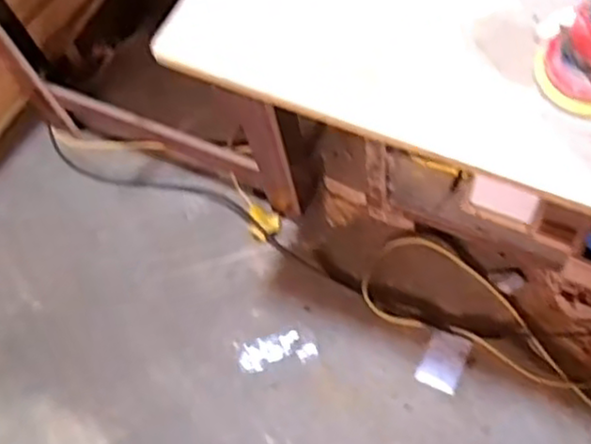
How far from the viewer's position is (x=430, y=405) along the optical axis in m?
1.337

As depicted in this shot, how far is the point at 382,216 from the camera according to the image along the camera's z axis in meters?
1.501

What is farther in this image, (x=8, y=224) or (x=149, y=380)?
(x=8, y=224)

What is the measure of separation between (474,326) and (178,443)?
62.7cm

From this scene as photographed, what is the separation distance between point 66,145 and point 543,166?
4.143ft

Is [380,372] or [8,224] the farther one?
[8,224]

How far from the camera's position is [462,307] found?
4.669 ft

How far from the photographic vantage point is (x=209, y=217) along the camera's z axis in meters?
1.566

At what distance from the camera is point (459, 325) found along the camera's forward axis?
1.400 metres

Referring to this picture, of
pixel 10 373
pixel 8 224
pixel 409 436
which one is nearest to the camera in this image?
pixel 409 436

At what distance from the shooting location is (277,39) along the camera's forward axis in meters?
0.801

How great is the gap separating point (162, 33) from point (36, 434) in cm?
91.4

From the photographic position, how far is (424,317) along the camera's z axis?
1409 millimetres

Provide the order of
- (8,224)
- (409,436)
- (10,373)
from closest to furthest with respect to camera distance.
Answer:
(409,436), (10,373), (8,224)

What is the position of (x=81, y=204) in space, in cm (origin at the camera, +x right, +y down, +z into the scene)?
(-46.3, -3.5, 161.5)

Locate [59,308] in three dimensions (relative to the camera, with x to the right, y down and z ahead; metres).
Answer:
(-0.483, 0.183, 1.523)

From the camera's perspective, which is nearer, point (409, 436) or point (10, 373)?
point (409, 436)

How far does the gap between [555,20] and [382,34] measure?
0.627 ft

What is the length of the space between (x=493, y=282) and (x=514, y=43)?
2.582 feet

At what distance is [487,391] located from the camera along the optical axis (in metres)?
1.325

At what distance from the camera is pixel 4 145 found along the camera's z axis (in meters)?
1.705

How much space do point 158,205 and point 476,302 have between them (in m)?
0.730

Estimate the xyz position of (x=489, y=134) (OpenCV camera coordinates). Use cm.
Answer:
(20.4, -9.0, 70.8)
